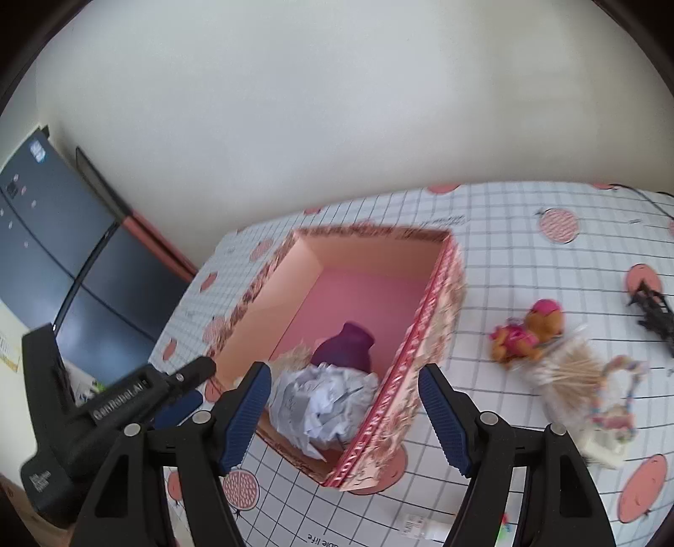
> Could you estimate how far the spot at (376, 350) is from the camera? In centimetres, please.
~29.6 cm
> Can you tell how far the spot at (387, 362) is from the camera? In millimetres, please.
~281 mm
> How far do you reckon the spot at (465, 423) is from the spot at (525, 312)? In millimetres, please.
~236 mm
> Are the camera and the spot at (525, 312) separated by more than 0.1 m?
yes
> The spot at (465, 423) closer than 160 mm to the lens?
yes
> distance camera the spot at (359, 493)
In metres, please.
~0.196 m
